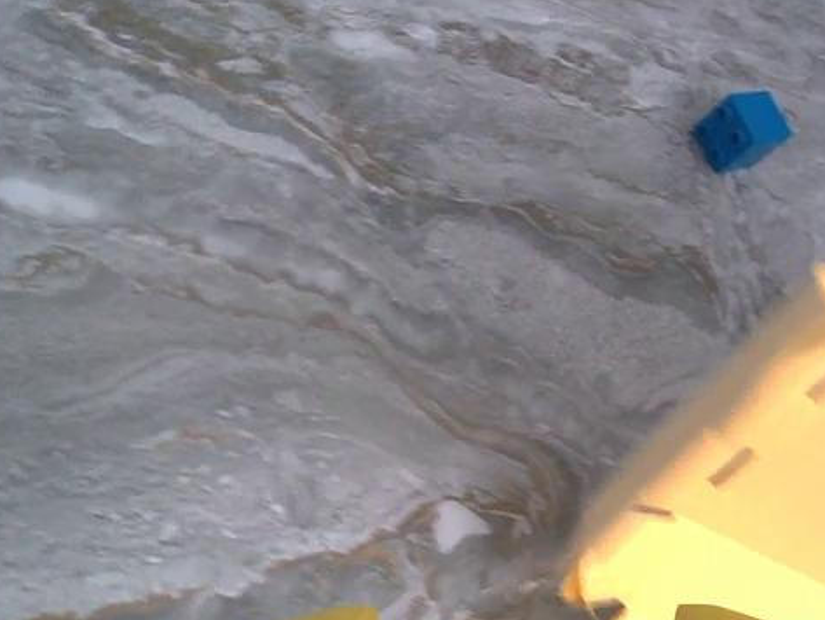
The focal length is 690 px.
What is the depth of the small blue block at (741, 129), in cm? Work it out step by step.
Physical span ≈ 4.9 cm
Edges: (704, 154), (777, 106)
Apparent span = sqrt((777 - 704)^2 + (154 - 106)^2) = 87 px
Depth = focal length * physical span / apparent span = 690 * 4.9 / 87 = 38.9 cm
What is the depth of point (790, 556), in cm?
26.0
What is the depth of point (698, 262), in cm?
36.9
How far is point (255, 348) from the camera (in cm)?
24.3
